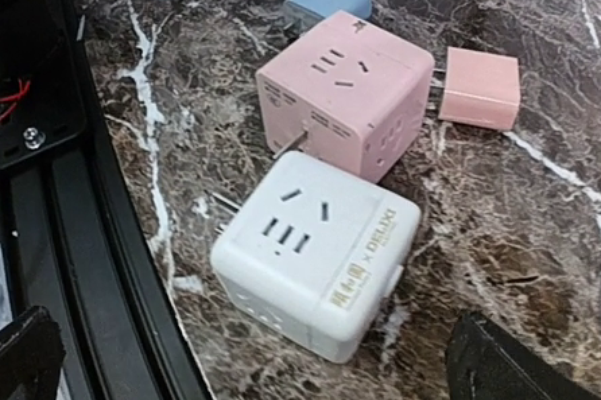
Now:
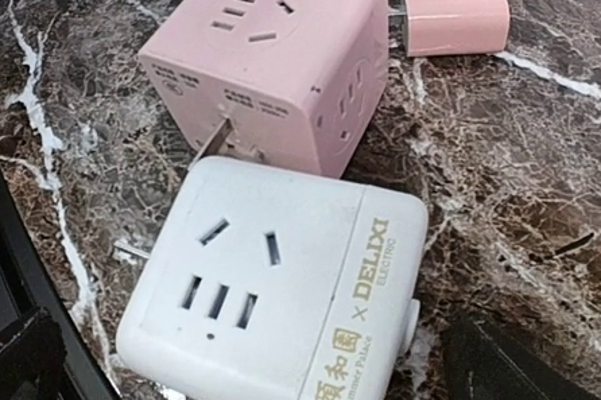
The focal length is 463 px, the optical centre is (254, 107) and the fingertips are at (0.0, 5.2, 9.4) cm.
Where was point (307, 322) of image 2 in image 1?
[336, 257]
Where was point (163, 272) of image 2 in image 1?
[254, 211]
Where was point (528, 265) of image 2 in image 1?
[485, 285]
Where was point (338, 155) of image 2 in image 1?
[373, 174]
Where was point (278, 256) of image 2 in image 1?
[327, 216]
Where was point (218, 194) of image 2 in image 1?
[298, 174]
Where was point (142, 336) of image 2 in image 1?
[233, 246]
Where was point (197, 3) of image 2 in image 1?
[304, 47]
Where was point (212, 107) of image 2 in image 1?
[298, 120]
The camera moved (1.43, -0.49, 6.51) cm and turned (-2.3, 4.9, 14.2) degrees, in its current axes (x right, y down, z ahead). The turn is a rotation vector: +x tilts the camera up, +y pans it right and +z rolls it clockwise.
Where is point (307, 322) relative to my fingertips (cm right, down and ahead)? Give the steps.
Match in image 1: (336, 257)
Lens distortion: large, but it has little effect on this depth
Without the rotation = (336, 257) rotated by (2.3, -4.9, -14.2) degrees = (326, 216)
Disparity in y = 216 − 322 = -106 px
Pixels from centre = 216 − 107 = 109 px
Depth = (focal length × move down − pixels from centre × move ahead) ÷ disparity = (463 × (-0.49) − 109 × 6.51) ÷ (-106) = (-226.87 − 709.59) ÷ (-106) = -936.46 ÷ (-106) = 8.8 cm
Right of the camera ≈ 1.1 cm
Down from the camera ≈ 4.4 cm
From the fingertips = (right, down, depth) − fingertips = (1.1, 4.4, 8.8) − (0.0, 5.2, 9.4) = (1.1, -0.8, -0.6) cm
Is that point where the fingertips would close? yes
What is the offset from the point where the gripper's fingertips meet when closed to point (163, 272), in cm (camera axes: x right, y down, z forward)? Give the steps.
Match in image 1: (254, 211)
Lens distortion: too large to triangulate
Depth by eye ≈ 9.3 cm
Right of the camera ≈ -1.9 cm
Down from the camera ≈ 3.5 cm
From the fingertips = (right, down, depth) − fingertips = (-1.9, 3.5, 9.3) − (0.0, 5.2, 9.4) = (-1.9, -1.7, -0.1) cm
Is that point where the fingertips would close? maybe
